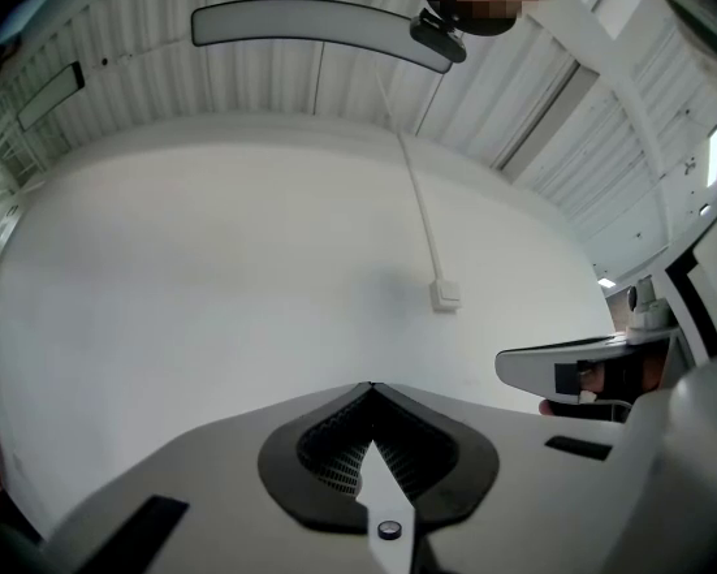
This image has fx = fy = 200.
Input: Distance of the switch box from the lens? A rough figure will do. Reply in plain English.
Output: The depth of the switch box is 54 centimeters.
